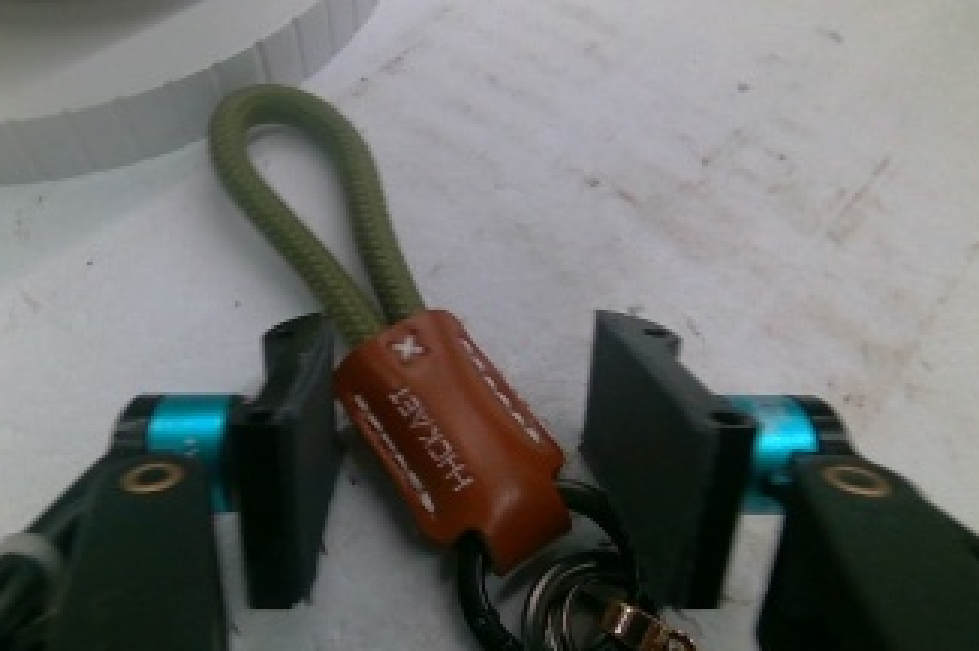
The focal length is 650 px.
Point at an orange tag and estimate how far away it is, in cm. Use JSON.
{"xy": [471, 456], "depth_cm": 9.3}
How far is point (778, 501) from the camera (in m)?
0.075
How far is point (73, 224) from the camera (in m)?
0.130
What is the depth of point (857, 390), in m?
0.114
